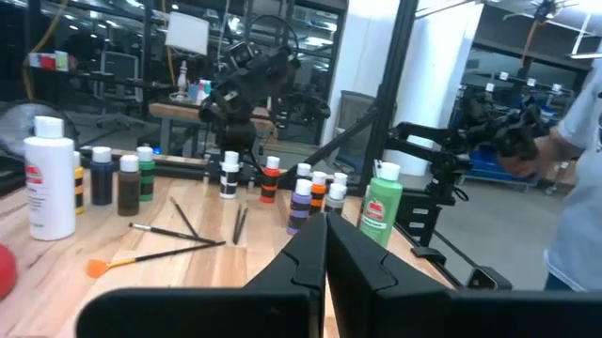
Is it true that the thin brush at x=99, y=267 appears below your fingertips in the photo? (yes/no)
Yes
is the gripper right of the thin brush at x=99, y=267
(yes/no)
Yes
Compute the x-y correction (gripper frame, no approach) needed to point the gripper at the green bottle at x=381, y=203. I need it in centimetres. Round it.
11 centimetres right; 15 centimetres down
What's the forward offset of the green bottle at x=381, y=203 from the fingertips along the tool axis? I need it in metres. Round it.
About 0.33 metres
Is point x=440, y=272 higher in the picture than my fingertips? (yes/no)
No
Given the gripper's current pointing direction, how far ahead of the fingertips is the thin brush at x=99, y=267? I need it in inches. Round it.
About 8 inches
